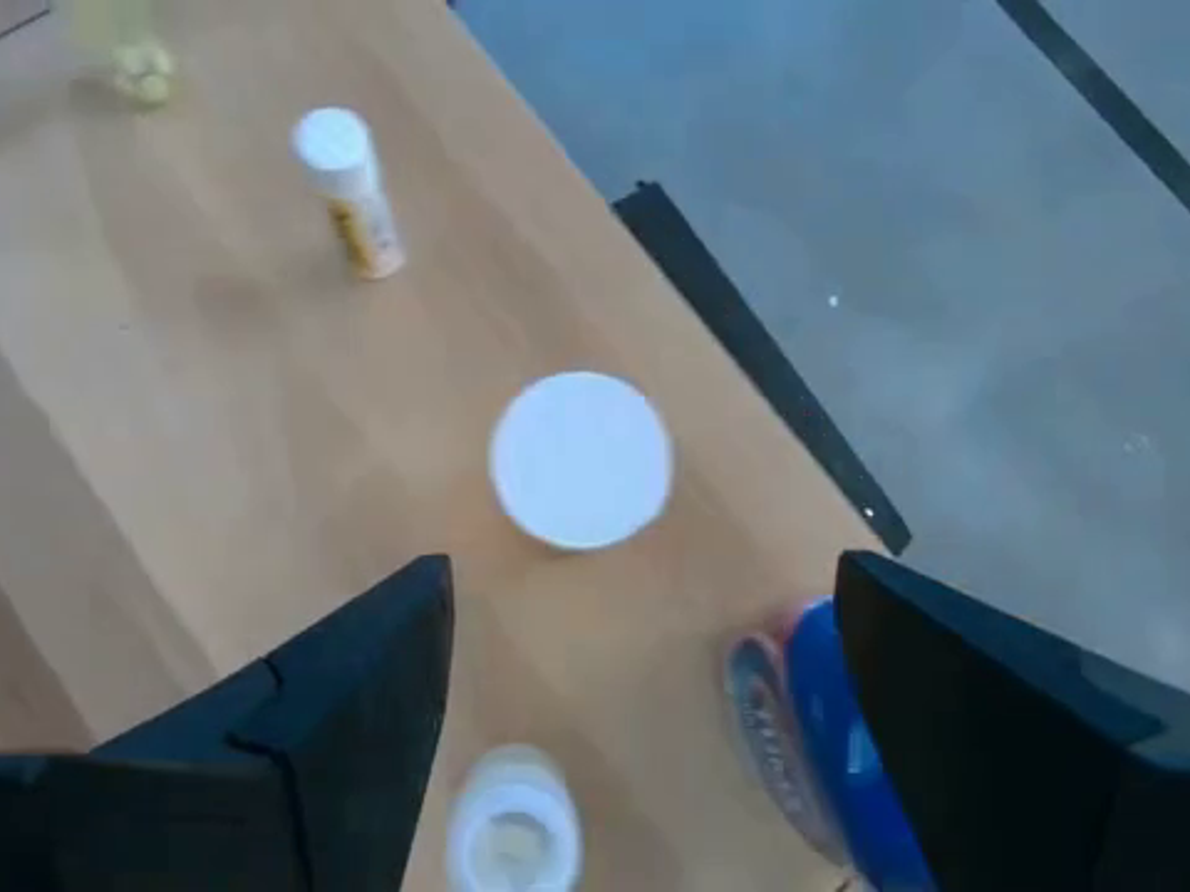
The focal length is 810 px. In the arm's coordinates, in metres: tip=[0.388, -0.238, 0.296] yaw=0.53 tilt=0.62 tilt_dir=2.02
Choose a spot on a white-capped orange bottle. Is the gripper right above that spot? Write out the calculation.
White-capped orange bottle: at (578, 459)
Going straight down, the gripper lands at: (585, 627)
Gap right in the image ≈ -0.006 m
Gap up in the image ≈ 0.039 m
Image right, in the arm's axes = (cos(yaw), sin(yaw)) = (cos(0.53), sin(0.53)) = (0.863, 0.506)
Image up, in the arm's axes = (-sin(yaw), cos(yaw)) = (-0.506, 0.863)
Move = gap right × image right + gap up × image up = -0.006 × (0.863, 0.506) + 0.039 × (-0.506, 0.863) = (-0.025, 0.031) m
New position = tip + move = (0.388, -0.238) + (-0.025, 0.031) = (0.363, -0.207) m
Distance to move = √((-0.025)² + 0.031²) = 0.040 m
Lined up (within 0.02 m)? 0.040 ≥ 0.02, so no
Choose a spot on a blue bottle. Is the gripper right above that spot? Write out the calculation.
Blue bottle: at (811, 727)
Going straight down, the gripper lands at: (585, 627)
Gap right in the image ≈ 0.046 m
Gap up in the image ≈ -0.025 m
Image right, in the arm's axes = (cos(yaw), sin(yaw)) = (cos(0.53), sin(0.53)) = (0.863, 0.506)
Image up, in the arm's axes = (-sin(yaw), cos(yaw)) = (-0.506, 0.863)
Move = gap right × image right + gap up × image up = 0.046 × (0.863, 0.506) + (-0.025) × (-0.506, 0.863) = (0.052, 0.002) m
New position = tip + move = (0.388, -0.238) + (0.052, 0.002) = (0.440, -0.236) m
Distance to move = √(0.052² + 0.002²) = 0.052 m
Lined up (within 0.02 m)? 0.052 ≥ 0.02, so no
